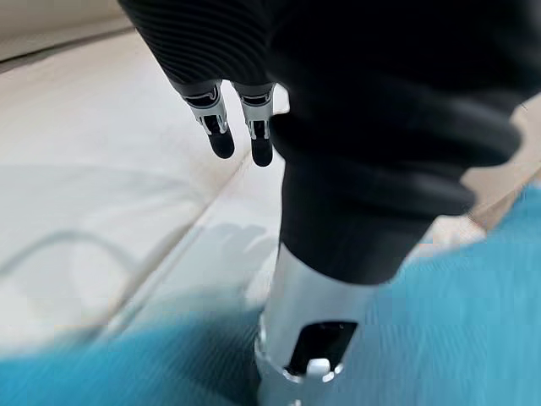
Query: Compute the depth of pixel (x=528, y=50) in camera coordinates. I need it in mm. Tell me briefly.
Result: The camera sees pixel (x=528, y=50) at a depth of 43 mm.
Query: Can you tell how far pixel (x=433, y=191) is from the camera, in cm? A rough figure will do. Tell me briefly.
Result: The z-distance from the camera to pixel (x=433, y=191) is 5 cm.
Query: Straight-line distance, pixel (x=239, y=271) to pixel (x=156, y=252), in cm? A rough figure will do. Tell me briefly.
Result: The estimated distance from pixel (x=156, y=252) to pixel (x=239, y=271) is 6 cm.
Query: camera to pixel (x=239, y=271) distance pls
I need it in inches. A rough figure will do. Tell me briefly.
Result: The camera is separated from pixel (x=239, y=271) by 8 in.
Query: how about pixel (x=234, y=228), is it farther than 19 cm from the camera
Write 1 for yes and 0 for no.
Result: 1
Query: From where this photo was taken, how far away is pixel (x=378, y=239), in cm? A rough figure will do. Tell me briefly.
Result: Pixel (x=378, y=239) sits 6 cm from the camera.
